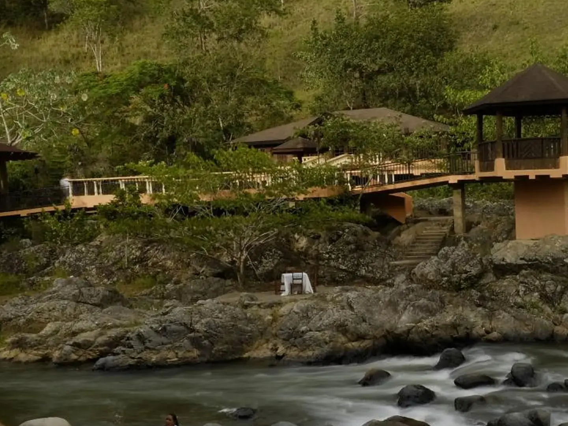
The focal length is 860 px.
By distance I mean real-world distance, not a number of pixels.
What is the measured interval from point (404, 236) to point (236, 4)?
76.4 feet

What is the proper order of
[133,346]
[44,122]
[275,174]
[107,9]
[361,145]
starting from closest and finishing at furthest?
[133,346] → [275,174] → [361,145] → [44,122] → [107,9]

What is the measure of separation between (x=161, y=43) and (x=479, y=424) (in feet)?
187

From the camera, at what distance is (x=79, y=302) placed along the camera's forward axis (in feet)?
86.3

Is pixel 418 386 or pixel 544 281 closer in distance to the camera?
pixel 418 386

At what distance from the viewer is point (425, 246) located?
29.8 meters

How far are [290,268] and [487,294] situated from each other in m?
8.73

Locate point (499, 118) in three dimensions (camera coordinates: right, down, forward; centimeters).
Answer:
(686, -305, 2709)

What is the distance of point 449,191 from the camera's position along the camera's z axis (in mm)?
38170

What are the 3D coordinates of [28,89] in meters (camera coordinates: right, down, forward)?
(-11.98, -5.78, 43.50)

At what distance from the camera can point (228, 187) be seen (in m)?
28.9

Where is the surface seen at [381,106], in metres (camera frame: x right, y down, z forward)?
(5.18, -5.63, 45.83)

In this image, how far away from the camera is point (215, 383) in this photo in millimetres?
19734

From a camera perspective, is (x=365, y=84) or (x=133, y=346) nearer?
(x=133, y=346)

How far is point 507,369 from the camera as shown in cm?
1858

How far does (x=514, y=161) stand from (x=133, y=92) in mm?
25650

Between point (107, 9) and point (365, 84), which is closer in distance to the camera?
point (365, 84)

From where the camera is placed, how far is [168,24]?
1981 inches

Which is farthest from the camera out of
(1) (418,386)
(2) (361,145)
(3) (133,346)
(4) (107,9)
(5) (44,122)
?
(4) (107,9)

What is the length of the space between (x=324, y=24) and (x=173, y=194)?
40.4 metres

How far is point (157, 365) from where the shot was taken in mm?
22011

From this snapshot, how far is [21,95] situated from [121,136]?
4928 millimetres

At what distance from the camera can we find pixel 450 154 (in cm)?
2904
